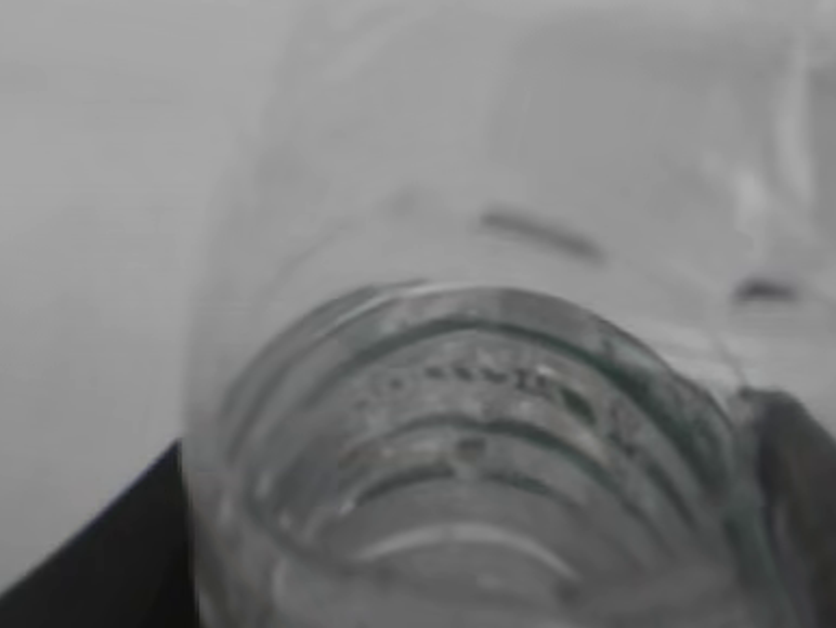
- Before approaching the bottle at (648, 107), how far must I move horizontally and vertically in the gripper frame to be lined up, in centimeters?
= 4.9 right, 2.7 down
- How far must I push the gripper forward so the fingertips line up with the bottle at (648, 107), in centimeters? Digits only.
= 21.5
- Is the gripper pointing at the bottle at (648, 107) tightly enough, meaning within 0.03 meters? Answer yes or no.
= no
